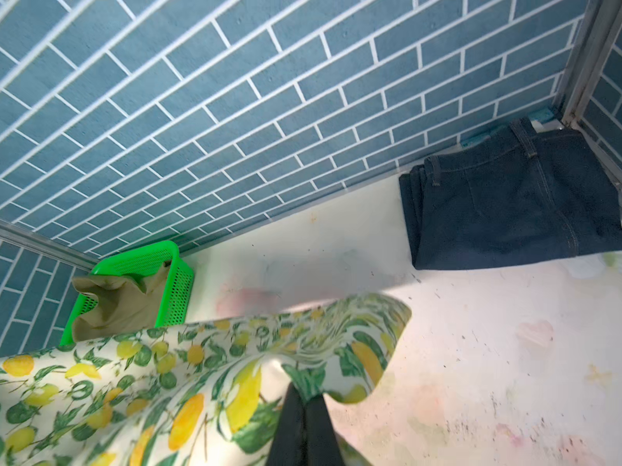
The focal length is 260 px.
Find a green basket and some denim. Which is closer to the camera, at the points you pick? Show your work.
Green basket: pixel (137, 263), depth ≈ 74.7 cm
Denim: pixel (516, 201), depth ≈ 40.6 cm
Depths: 40.6 < 74.7
Closer: denim
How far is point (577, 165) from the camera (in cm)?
39.1
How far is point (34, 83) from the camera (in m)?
0.41
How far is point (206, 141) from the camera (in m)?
0.51
